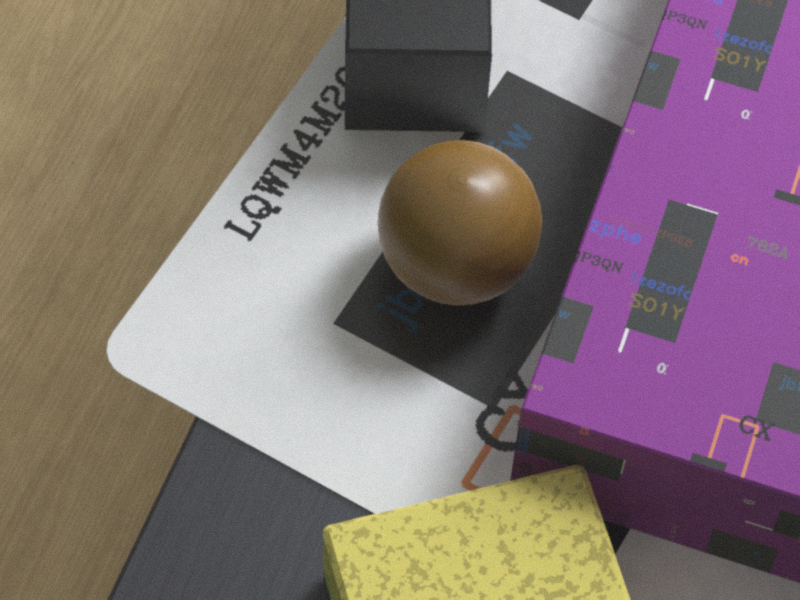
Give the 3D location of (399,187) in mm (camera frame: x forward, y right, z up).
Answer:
(819, 0, 38)

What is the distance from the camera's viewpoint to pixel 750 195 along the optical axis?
31.65 inches

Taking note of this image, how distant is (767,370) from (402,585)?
0.444 feet

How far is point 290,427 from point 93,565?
699 millimetres

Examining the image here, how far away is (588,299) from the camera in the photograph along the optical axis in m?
0.783

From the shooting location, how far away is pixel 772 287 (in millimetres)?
787

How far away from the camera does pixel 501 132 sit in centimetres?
88.7

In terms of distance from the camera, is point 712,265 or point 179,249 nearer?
point 712,265

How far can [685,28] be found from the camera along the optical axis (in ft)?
2.744

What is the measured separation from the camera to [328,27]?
1.699 meters

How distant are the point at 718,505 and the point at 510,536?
68 millimetres

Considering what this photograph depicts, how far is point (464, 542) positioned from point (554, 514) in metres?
0.030

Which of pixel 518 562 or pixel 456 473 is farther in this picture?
pixel 456 473

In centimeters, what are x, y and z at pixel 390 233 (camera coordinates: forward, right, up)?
(82.0, -0.3, 2.3)

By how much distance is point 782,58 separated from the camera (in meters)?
0.831

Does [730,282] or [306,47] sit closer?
[730,282]

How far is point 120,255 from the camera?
1605 mm
